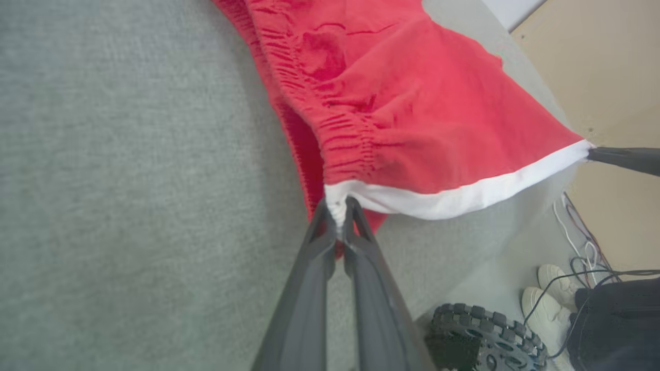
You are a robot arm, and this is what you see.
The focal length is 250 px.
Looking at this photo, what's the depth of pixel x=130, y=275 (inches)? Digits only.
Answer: 3.8
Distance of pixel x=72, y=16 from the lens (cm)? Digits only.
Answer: 11.5
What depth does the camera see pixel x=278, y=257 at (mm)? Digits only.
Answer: 128
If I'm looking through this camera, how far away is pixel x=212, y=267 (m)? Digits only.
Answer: 0.112
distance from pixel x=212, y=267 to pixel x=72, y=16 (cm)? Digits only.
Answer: 14.5
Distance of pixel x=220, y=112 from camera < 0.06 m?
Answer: no
